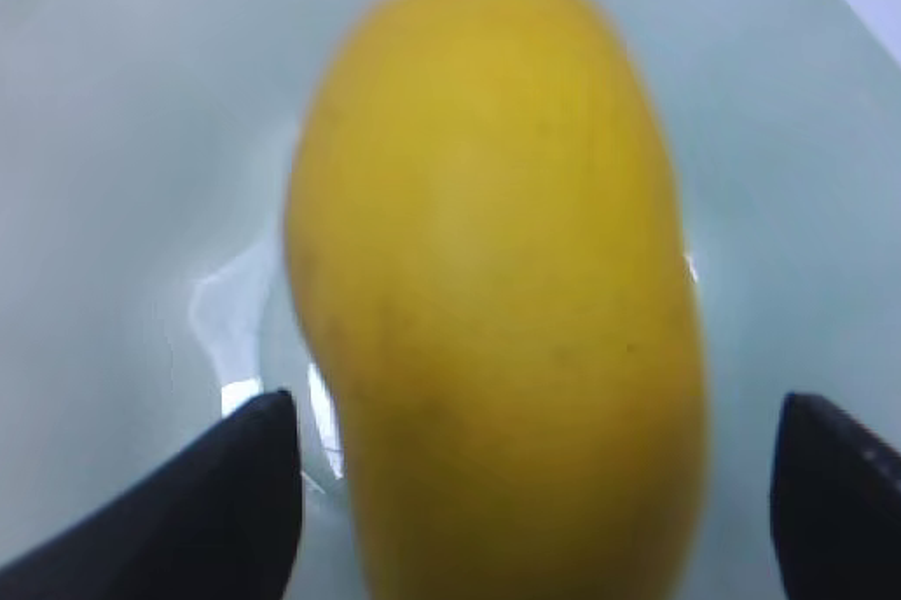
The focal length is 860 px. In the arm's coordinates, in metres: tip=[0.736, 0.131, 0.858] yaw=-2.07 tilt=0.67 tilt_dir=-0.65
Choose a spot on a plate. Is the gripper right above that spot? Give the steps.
Plate: pixel (830, 152)
Spot straight below the gripper: (487, 482)
Offset right in the picture ~ 0.066 m
Offset up in the picture ~ 0.067 m
Picture right, in the arm's axes = (cos(yaw), sin(yaw)) = (cos(-2.07), sin(-2.07)) = (-0.479, -0.878)
Picture up, in the arm's axes = (-sin(yaw), cos(yaw)) = (0.878, -0.479)
Move = offset right * picture right + offset up * picture up = 0.066 * (-0.479, -0.878) + 0.067 * (0.878, -0.479) = (0.027, -0.090) m
Target = tip + move = (0.736, 0.131) + (0.027, -0.090) = (0.763, 0.041) m
Length of the move = sqrt(0.027**2 + (-0.090)**2) = 0.094 m
Lined up (within 0.02 m)? 0.094 >= 0.02, so no
